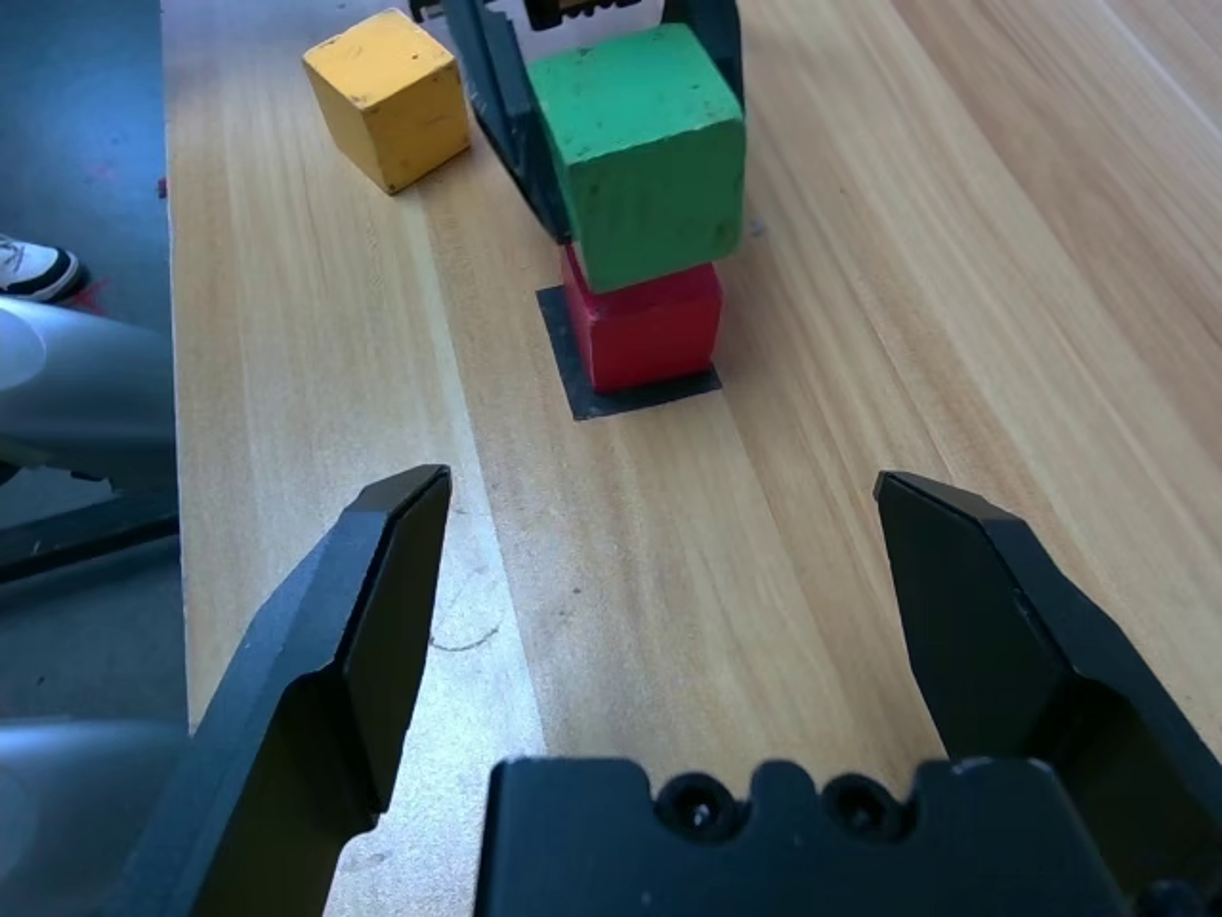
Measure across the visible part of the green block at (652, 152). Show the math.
Real size ≈ 4.1 cm
Edges: (559, 179), (743, 127)
Size in pixels = √((743 - 559)² + (179 - 127)²) = 191 px
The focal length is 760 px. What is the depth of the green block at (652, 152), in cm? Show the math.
Distance = focal length × real size / size in pixels = 760 × 4.1 / 191 = 16.3 cm
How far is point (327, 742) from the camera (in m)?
0.082
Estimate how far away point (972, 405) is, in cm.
23.7
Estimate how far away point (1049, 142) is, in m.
0.287
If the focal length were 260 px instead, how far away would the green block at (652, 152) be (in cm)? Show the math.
Distance = focal length × real size / size in pixels = 260 × 4.1 / 191 = 5.6 cm
